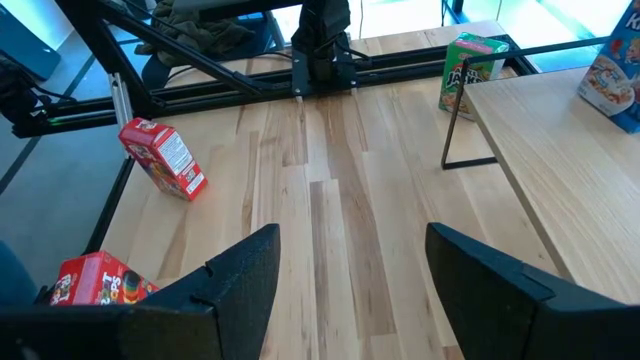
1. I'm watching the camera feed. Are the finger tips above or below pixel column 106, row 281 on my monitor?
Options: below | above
above
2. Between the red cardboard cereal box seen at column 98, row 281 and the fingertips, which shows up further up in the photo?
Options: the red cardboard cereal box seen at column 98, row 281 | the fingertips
the fingertips
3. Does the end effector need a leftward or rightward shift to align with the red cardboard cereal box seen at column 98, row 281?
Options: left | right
left
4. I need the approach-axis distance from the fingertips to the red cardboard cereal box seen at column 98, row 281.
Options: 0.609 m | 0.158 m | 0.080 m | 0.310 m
0.158 m
